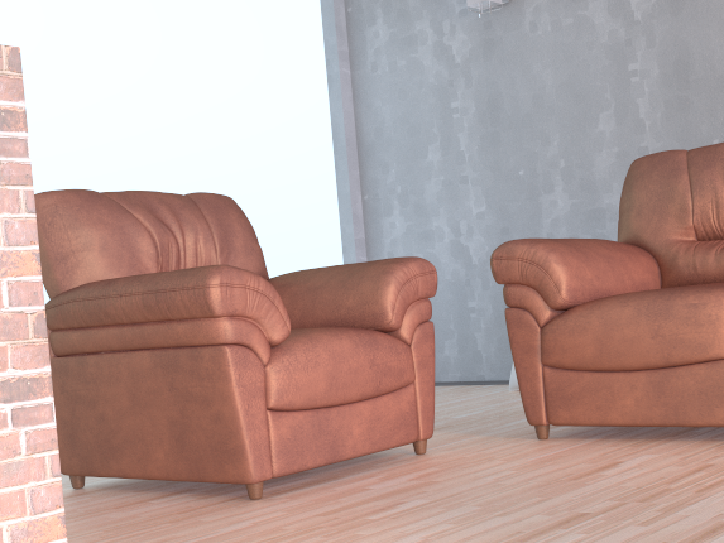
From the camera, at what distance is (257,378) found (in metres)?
2.96

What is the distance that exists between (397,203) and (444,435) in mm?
2441

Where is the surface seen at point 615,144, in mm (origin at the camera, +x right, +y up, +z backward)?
(1203, 603, -5257)

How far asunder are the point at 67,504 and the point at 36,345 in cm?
109

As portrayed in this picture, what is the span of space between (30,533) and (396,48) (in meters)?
4.36

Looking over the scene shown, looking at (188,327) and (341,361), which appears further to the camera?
(341,361)

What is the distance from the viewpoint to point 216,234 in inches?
148

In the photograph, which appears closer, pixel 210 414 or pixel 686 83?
pixel 210 414

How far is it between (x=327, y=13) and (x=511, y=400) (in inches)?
103

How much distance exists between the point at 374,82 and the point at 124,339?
343 centimetres

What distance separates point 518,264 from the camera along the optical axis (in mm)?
3557

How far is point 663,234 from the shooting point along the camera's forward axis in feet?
13.0

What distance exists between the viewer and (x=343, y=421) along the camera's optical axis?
3196 millimetres

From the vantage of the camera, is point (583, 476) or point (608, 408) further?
point (608, 408)

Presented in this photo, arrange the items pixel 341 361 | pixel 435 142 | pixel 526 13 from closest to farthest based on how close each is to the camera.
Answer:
1. pixel 341 361
2. pixel 526 13
3. pixel 435 142

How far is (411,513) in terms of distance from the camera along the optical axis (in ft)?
8.45

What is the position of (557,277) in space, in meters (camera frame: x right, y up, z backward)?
(0.61, -0.02, -3.47)

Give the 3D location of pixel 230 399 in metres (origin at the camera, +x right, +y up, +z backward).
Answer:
(-0.34, -0.33, -2.92)

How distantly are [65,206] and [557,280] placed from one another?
151 cm

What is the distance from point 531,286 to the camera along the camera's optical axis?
11.6ft

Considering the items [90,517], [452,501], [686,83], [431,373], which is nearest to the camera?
[452,501]

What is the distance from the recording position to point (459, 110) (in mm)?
5871

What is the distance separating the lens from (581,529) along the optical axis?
7.28ft
